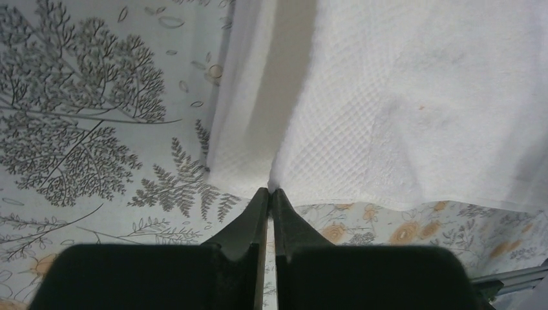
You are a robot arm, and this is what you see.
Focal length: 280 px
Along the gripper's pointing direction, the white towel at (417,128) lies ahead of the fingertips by 77 mm.
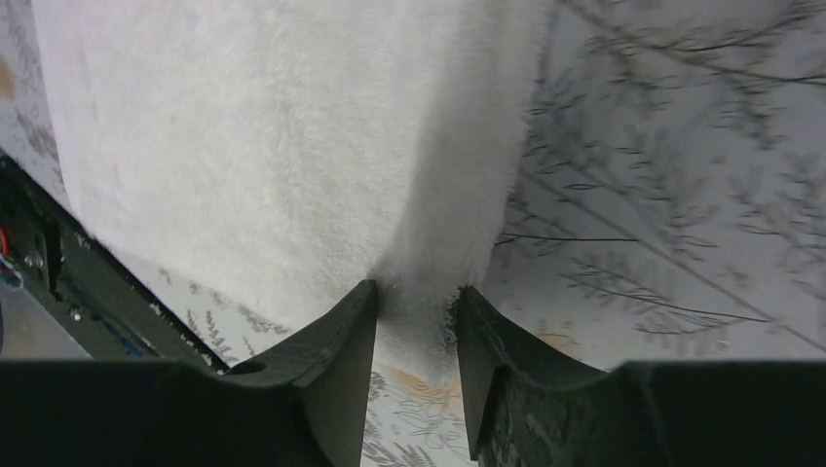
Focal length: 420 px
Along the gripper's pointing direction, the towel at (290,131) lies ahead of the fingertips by 55 mm.
